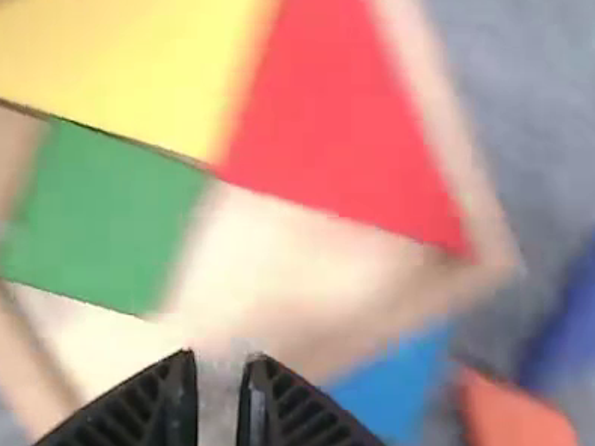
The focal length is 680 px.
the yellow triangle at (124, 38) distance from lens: 14.2 centimeters
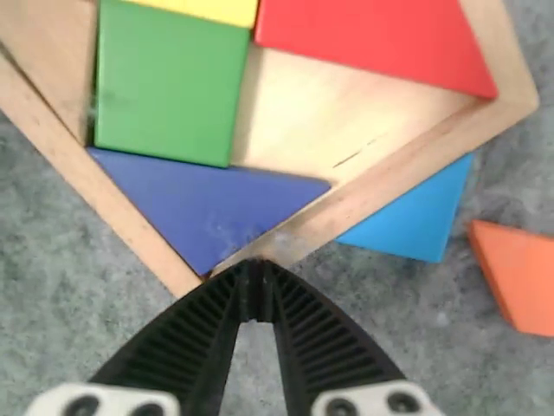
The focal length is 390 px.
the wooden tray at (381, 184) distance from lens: 11.7 centimeters
